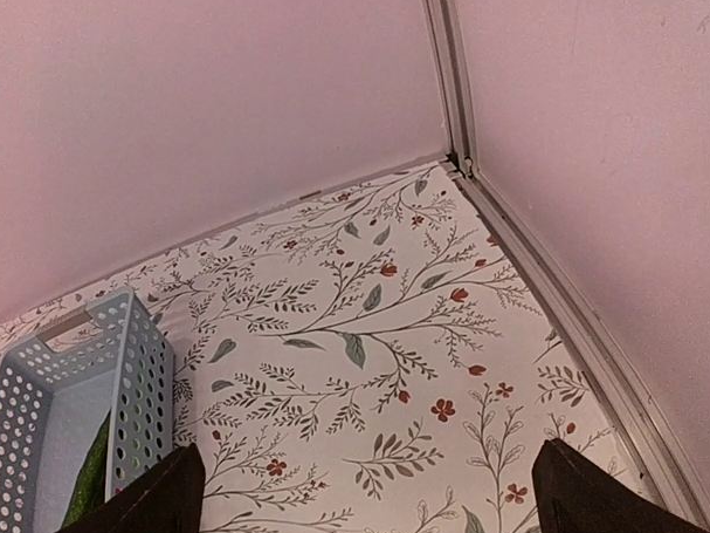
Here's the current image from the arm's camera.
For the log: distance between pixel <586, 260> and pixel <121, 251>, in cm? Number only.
58.8
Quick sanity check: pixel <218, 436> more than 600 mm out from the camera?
No.
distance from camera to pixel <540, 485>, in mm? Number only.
87
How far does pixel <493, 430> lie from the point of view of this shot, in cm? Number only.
24.2
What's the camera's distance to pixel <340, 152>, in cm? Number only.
50.4
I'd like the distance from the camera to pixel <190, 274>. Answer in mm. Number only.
456
